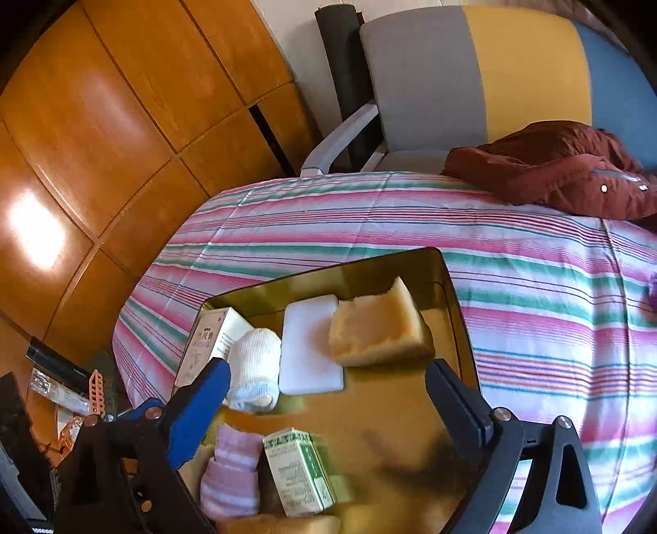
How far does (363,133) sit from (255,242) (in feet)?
2.33

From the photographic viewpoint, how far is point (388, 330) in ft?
0.58

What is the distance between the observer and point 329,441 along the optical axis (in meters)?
0.19

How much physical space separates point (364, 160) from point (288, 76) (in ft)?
2.08

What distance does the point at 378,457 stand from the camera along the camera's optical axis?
165 mm

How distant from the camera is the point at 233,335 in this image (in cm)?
25.1

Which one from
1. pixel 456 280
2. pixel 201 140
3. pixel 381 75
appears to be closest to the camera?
pixel 456 280

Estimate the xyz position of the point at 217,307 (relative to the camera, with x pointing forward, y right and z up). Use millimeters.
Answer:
(291, -135, -23)

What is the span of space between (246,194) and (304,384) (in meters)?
0.49

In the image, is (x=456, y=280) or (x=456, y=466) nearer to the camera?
(x=456, y=466)

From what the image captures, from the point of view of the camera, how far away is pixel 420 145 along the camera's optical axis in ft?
2.40

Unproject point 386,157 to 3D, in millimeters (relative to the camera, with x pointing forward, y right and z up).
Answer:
(805, 213, 471)

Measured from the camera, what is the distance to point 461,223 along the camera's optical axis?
0.26 meters

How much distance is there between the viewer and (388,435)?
17.4cm

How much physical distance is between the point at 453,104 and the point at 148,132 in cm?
96.8

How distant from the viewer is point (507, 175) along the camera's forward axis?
220 millimetres

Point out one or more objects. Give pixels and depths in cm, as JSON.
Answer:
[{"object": "yellow sponge", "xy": [379, 328], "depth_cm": 18.3}, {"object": "white block", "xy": [308, 349], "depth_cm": 22.5}, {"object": "gold tin", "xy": [449, 283], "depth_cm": 17.6}]

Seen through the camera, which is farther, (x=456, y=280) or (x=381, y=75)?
(x=381, y=75)
